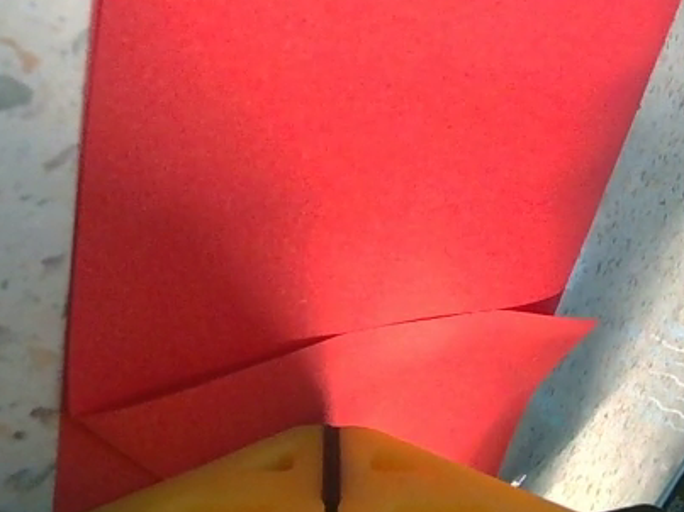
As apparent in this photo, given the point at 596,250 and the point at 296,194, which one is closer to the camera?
the point at 296,194

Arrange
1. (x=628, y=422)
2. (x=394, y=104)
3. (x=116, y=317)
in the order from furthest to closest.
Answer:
(x=628, y=422), (x=394, y=104), (x=116, y=317)

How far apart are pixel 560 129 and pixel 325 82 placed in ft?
0.216

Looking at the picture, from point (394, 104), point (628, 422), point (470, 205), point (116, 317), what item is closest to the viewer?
point (116, 317)

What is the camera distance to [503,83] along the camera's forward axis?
10.2cm

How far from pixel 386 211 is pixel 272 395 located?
0.029m

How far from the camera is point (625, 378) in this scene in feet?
0.749

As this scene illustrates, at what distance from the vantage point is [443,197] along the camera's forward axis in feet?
0.328

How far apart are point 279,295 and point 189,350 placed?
0.043ft

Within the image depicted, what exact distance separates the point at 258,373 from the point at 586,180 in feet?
0.299

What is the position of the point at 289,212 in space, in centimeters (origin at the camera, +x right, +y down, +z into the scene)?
(-0.6, -0.5, 7.6)

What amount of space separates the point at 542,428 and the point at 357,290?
10.6 centimetres

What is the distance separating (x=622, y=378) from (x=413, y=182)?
0.164 meters

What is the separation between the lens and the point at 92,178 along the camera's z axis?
5.5 cm

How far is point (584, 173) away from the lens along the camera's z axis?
0.139 meters

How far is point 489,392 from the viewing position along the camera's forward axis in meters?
0.139

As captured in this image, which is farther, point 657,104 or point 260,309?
point 657,104

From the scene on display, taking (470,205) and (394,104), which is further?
(470,205)

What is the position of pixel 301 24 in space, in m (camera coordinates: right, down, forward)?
(-0.004, -0.024, 0.067)

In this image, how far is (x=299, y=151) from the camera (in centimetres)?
7.3

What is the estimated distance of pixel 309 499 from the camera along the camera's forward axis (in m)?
0.070

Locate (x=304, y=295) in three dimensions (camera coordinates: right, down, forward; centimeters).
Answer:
(-0.5, 0.5, 8.3)

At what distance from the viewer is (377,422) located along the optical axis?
108mm
